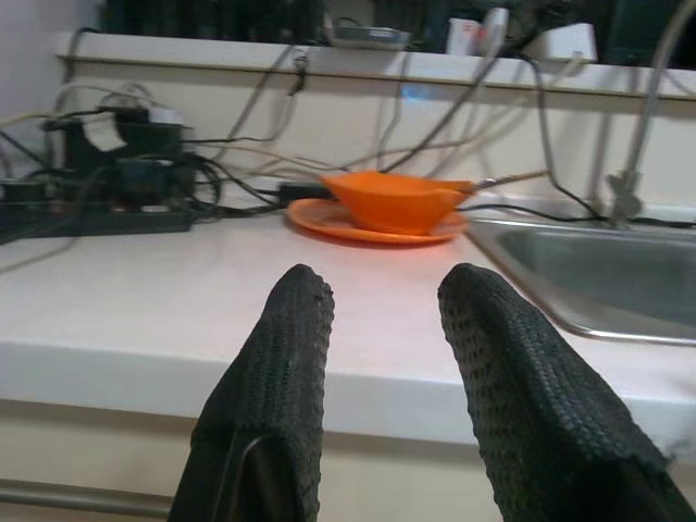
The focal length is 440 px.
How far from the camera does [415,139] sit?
70.0cm

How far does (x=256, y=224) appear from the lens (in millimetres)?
532

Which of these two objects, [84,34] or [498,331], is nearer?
[498,331]

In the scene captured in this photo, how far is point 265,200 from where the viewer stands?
664 millimetres

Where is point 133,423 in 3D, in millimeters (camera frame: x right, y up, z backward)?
(-115, -83, -229)

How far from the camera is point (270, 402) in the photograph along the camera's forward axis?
0.06m

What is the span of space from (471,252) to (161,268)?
30.8 centimetres

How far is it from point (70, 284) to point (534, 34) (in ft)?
2.24

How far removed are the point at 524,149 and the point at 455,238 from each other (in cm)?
27.8

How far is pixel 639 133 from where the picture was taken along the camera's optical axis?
0.63 metres

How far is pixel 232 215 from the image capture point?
1.831ft

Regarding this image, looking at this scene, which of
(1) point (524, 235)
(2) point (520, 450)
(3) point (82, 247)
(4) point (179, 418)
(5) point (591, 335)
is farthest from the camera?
(1) point (524, 235)

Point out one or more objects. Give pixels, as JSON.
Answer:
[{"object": "bowl", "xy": [398, 201]}]

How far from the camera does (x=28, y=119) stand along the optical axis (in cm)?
58.6

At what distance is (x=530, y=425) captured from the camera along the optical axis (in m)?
0.06

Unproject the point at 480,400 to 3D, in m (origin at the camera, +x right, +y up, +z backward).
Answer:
(0.023, -0.024, -0.079)

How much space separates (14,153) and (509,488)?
2.525 ft

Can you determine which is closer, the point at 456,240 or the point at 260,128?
the point at 456,240
